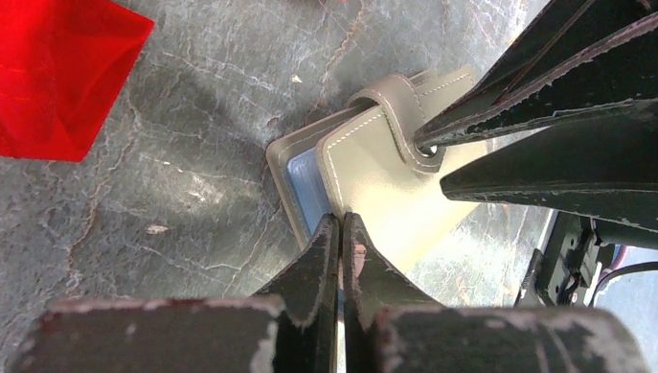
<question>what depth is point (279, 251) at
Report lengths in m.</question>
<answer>0.158 meters</answer>
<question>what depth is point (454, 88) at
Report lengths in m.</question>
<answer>0.180 meters</answer>
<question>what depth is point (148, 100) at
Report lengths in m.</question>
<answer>0.125 meters</answer>
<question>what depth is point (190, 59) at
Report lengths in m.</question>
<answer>0.132 meters</answer>
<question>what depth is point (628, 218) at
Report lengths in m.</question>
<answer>0.111 meters</answer>
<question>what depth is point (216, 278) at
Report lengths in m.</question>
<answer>0.143 meters</answer>
